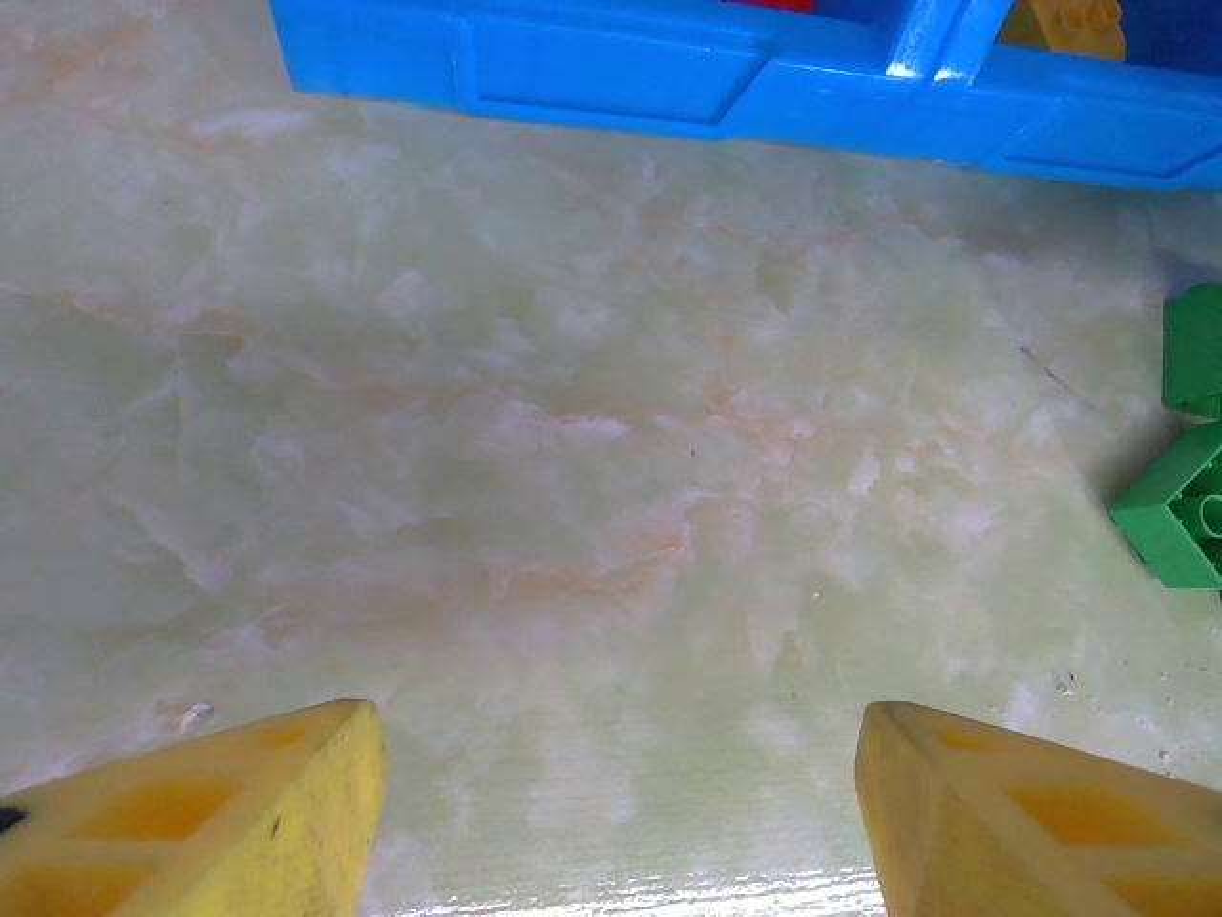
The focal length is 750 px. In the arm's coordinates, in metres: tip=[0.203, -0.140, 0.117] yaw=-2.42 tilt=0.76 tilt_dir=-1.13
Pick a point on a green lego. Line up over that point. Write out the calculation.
Green lego: pixel (1194, 314)
Where the gripper would land: (520, 654)
Error right in the image ≈ 0.221 m
Error up in the image ≈ 0.110 m
Image right, in the arm's axes = (cos(yaw), sin(yaw)) = (cos(-2.42), sin(-2.42)) = (-0.751, -0.661)
Image up, in the arm's axes = (-sin(yaw), cos(yaw)) = (0.661, -0.751)
Move = error right · image right + error up · image up = 0.221 · (-0.751, -0.661) + 0.110 · (0.661, -0.751) = (-0.093, -0.229) m
Goal = tip + move = (0.203, -0.140) + (-0.093, -0.229) = (0.110, -0.369) m
Distance to move = √((-0.093)² + (-0.229)²) = 0.247 m
Lined up before moving (within 0.02 m)? 0.247 ≥ 0.02, so no
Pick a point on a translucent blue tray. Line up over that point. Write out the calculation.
Translucent blue tray: pixel (898, 77)
Where the gripper would land: (520, 654)
Error right in the image ≈ 0.080 m
Error up in the image ≈ 0.139 m
Image right, in the arm's axes = (cos(yaw), sin(yaw)) = (cos(-2.42), sin(-2.42)) = (-0.751, -0.661)
Image up, in the arm's axes = (-sin(yaw), cos(yaw)) = (0.661, -0.751)
Move = error right · image right + error up · image up = 0.080 · (-0.751, -0.661) + 0.139 · (0.661, -0.751) = (0.032, -0.157) m
Goal = tip + move = (0.203, -0.140) + (0.032, -0.157) = (0.235, -0.297) m
Distance to move = √(0.032² + (-0.157)²) = 0.160 m
Lined up before moving (within 0.02 m)? 0.160 ≥ 0.02, so no
